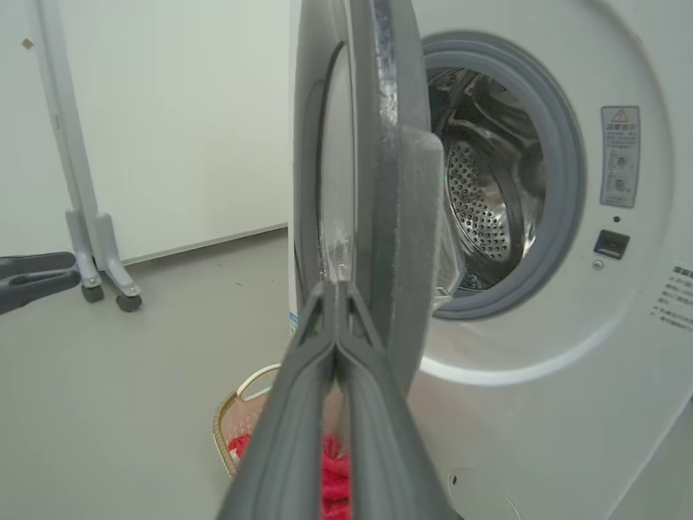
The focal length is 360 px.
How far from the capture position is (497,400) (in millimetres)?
401

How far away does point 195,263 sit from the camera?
4.181 ft

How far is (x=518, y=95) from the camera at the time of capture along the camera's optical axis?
32.6cm

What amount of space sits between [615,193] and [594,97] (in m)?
0.08

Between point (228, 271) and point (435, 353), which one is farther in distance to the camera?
point (228, 271)

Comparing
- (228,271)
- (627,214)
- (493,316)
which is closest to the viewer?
(627,214)

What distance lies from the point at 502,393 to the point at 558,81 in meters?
0.30

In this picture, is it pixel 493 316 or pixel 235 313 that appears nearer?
pixel 493 316

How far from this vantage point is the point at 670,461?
0.61m

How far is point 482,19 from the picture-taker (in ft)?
1.10

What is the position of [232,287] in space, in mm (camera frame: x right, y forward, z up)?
(-375, 1122, -87)

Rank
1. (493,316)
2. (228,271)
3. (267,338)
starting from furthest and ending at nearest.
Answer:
(228,271) → (267,338) → (493,316)

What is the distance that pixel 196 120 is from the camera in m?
1.08

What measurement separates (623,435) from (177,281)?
1.17m

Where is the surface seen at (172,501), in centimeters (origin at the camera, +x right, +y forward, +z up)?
(-25.6, 47.3, -35.6)

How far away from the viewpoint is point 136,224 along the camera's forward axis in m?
1.01

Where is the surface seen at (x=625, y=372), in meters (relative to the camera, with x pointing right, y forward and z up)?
(0.236, 0.305, -0.095)

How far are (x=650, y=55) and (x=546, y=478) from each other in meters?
0.39

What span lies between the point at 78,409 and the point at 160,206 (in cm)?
63.5

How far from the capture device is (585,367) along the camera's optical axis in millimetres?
329

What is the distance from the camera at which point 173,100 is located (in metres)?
1.02

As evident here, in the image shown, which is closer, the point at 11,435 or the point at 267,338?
the point at 11,435

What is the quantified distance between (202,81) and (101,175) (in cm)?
40.4
